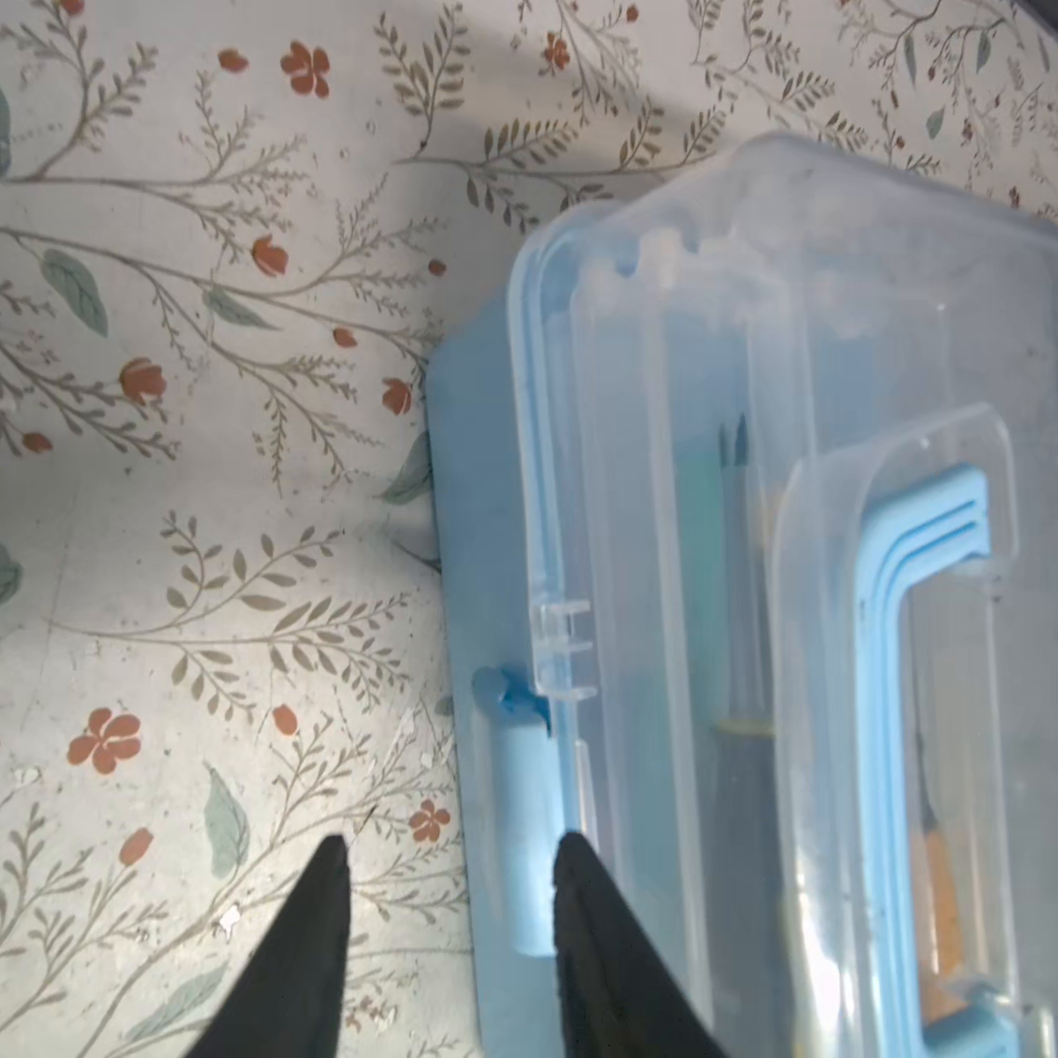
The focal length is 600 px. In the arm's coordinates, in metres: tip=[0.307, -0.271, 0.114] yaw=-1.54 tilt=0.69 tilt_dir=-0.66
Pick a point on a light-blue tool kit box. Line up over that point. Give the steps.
Light-blue tool kit box: pixel (763, 402)
Spot straight below the gripper: (290, 722)
Offset right in the image ≈ 0.052 m
Offset up in the image ≈ 0.072 m
Image right, in the arm's axes = (cos(yaw), sin(yaw)) = (cos(-1.54), sin(-1.54)) = (0.031, -1.000)
Image up, in the arm's axes = (-sin(yaw), cos(yaw)) = (1.000, 0.031)
Move = offset right · image right + offset up · image up = 0.052 · (0.031, -1.000) + 0.072 · (1.000, 0.031) = (0.074, -0.050) m
New position = tip + move = (0.307, -0.271) + (0.074, -0.050) = (0.381, -0.321) m
Distance to move = √(0.074² + (-0.050)²) = 0.089 m
Lined up before moving (within 0.02 m)? 0.089 ≥ 0.02, so no
